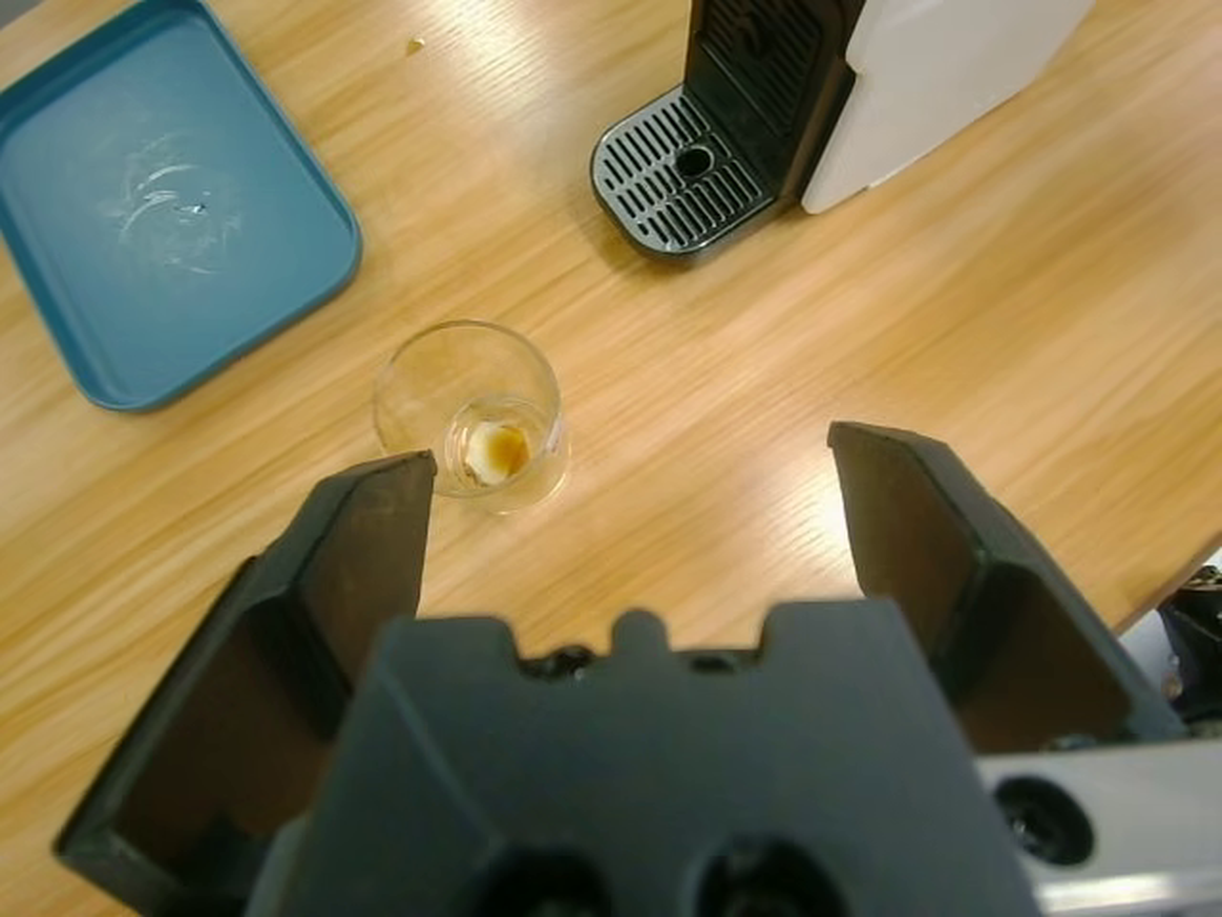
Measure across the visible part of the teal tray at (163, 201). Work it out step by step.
Real size ~ 17.0 cm
Opposite edges: (27, 284), (283, 117)
Size in pixels = sqrt((283 - 27)**2 + (284 - 117)**2) = 306 px
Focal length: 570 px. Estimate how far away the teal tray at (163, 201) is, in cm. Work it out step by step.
Depth = focal length * real size / size in pixels = 570 * 17.0 / 306 = 31.7 cm
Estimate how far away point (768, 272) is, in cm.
31.4
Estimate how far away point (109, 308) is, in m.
0.306
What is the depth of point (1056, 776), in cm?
4.8
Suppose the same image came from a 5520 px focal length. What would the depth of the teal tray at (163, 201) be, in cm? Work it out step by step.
Depth = focal length * real size / size in pixels = 5520 * 17.0 / 306 = 306.7 cm
